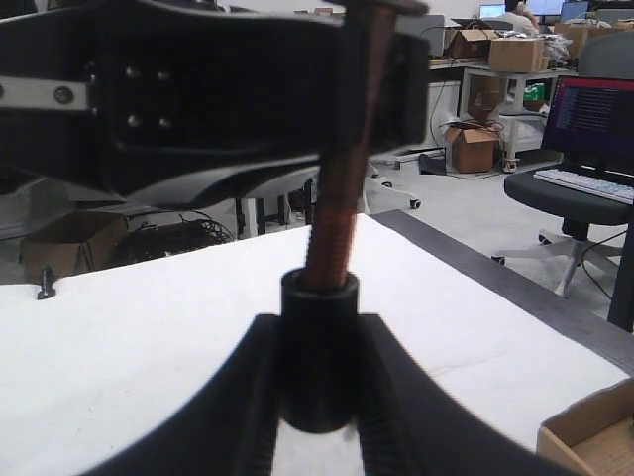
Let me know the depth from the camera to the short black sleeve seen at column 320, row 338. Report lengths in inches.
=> Depth: 4.1 in.
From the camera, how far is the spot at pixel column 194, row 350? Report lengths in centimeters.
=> 54.8 cm from the camera.
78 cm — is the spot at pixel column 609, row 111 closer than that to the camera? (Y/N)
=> N
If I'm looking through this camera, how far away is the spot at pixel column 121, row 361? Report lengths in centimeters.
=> Roughly 53.5 cm.
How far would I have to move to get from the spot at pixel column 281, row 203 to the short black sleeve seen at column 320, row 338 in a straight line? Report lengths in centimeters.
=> The distance is about 269.9 cm.
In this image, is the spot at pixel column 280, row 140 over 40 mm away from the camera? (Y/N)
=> Y
